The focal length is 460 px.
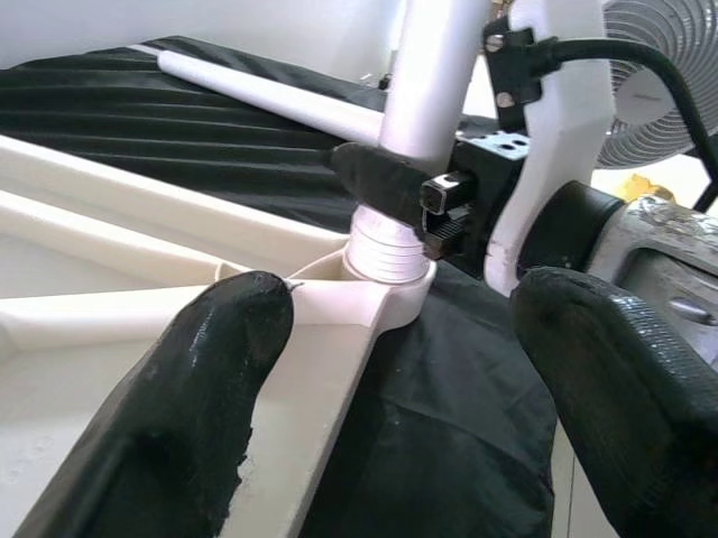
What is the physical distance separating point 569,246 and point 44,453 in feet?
0.74

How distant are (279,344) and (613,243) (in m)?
0.11

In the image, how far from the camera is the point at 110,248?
0.877 ft

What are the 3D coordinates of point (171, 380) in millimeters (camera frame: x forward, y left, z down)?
(61, 26, 15)

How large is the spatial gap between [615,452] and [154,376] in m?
0.07

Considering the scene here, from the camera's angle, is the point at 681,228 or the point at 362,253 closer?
the point at 681,228

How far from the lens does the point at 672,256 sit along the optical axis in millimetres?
135

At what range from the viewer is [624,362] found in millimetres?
65

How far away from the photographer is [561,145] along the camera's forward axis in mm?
153

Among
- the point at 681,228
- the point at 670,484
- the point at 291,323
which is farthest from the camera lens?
the point at 681,228

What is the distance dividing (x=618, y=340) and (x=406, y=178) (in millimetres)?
132

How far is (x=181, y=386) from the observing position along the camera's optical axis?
0.200ft

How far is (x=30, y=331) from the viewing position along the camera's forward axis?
0.743ft

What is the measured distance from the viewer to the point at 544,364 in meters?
0.09

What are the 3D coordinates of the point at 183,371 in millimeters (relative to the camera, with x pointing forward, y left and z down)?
(63, 25, 14)

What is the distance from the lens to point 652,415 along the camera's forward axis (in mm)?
60

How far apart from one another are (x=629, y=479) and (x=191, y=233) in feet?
0.97

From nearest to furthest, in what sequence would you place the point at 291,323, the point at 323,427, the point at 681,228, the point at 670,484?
the point at 670,484 → the point at 291,323 → the point at 681,228 → the point at 323,427

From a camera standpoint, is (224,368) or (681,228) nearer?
(224,368)

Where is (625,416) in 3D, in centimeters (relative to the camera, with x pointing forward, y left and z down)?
(6.6, -3.8, 2.1)

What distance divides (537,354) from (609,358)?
0.088 ft

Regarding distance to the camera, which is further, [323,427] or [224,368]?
[323,427]

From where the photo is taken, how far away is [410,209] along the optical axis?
190 mm
